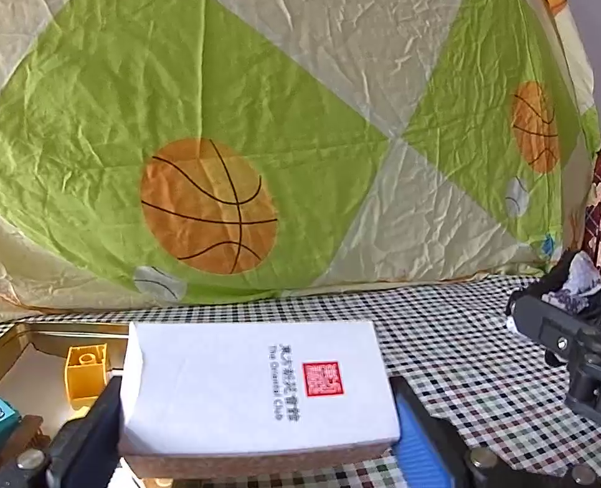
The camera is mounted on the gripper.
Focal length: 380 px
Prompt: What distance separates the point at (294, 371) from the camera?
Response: Roughly 101 mm.

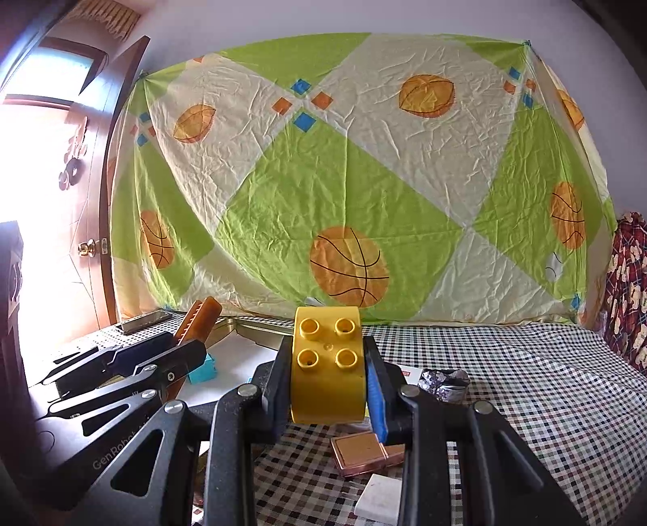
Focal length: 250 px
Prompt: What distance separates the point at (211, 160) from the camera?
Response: Roughly 489 mm.

